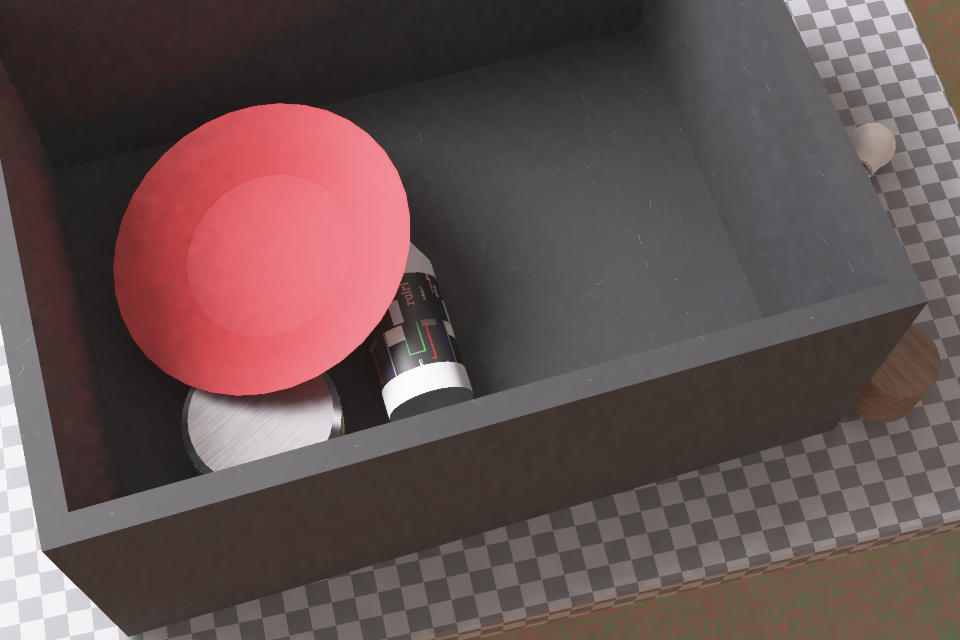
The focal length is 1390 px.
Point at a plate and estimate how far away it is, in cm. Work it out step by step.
Position in the image: (261, 249)
Endpoints: (151, 360), (372, 138)
Size in the image = √((372 - 151)² + (360 - 138)²) = 313 px
Physical size ≈ 16.9 cm
Distance = focal length × physical size / size in the image = 1390 × 16.9 / 313 = 75.1 cm
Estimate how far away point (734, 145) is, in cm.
77.9
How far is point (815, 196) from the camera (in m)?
0.688
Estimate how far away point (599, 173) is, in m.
0.845
